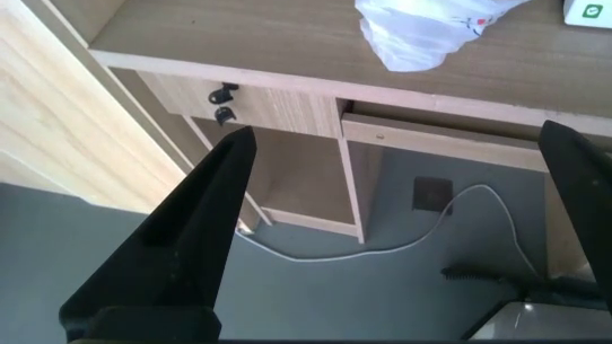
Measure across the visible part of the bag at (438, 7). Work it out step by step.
Actual size ≈ 16.6 cm
Edges: (356, 7), (514, 7)
Size in the image = 514 - 356 = 158 px
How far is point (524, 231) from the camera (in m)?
1.040
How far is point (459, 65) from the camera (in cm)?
43.1
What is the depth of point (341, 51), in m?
0.450
